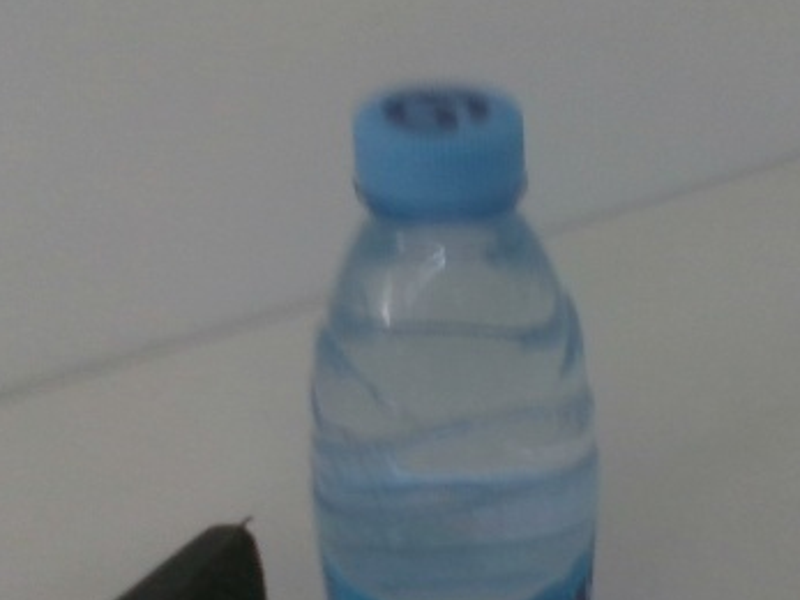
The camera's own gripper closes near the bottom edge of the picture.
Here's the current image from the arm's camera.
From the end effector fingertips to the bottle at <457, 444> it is 3.6in.
